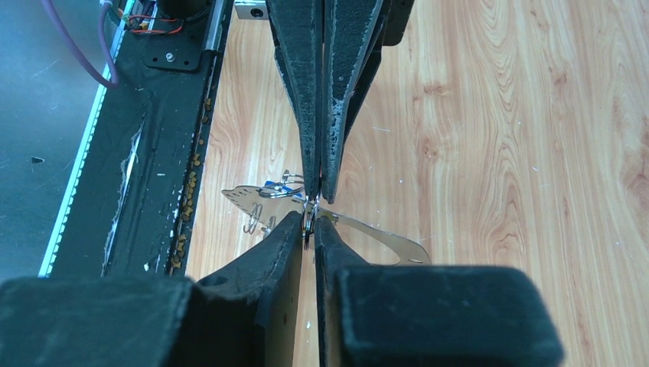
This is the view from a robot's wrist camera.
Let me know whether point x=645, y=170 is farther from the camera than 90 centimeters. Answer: nope
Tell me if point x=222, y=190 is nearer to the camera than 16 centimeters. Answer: nope
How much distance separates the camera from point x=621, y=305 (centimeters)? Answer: approx. 36.9 centimeters
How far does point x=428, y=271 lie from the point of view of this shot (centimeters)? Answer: approx. 3.5 centimeters
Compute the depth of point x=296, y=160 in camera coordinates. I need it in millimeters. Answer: approx. 398 millimeters
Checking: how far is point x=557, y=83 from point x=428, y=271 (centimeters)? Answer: approx. 54.0 centimeters
